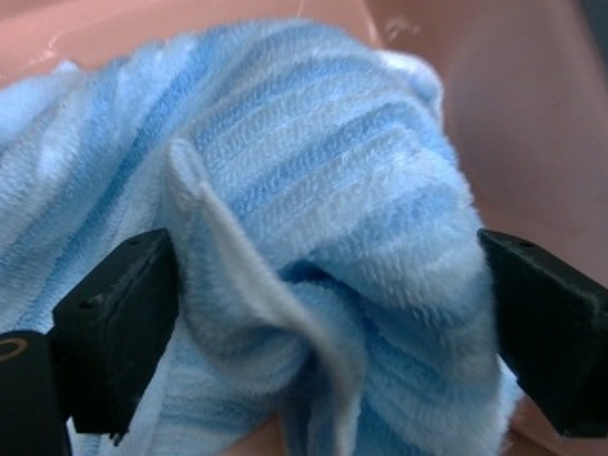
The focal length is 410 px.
Give a pixel on the crumpled blue-striped towel, and its distance along the optical axis in mm.
(284, 190), 93 mm
Distance of pixel (493, 312) from the lens?
86 mm
